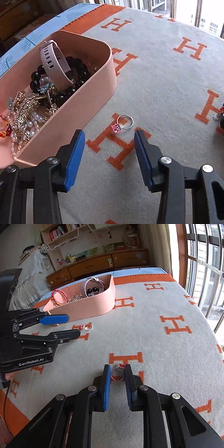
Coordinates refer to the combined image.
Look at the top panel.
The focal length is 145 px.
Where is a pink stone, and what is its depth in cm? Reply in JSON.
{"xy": [123, 122], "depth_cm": 14.5}
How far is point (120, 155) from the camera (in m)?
0.12
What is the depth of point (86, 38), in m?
0.17
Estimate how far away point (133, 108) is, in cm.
15.2
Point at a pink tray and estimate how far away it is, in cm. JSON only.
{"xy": [78, 115], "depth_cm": 13.1}
